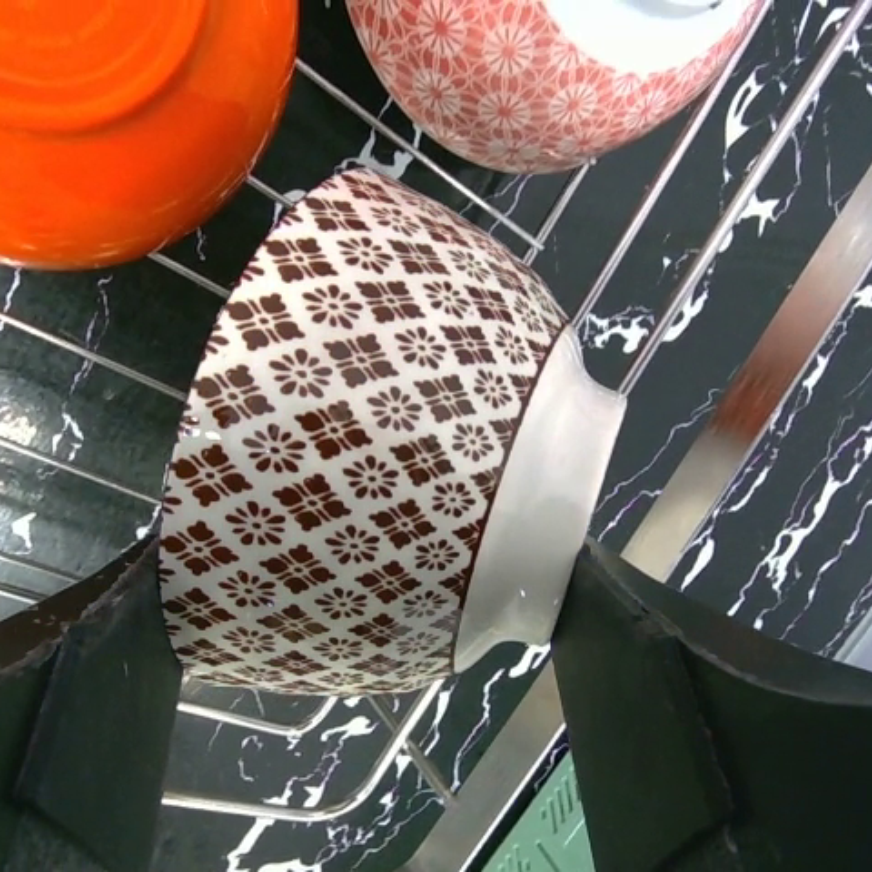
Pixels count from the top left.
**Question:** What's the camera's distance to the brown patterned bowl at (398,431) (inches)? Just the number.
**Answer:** 4.2

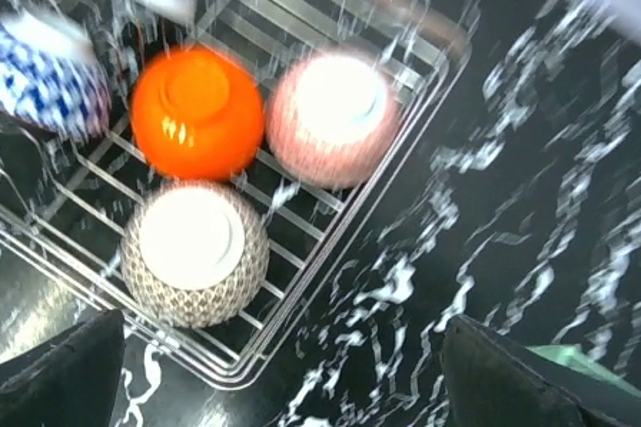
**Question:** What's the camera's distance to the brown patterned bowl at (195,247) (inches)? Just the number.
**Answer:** 15.6

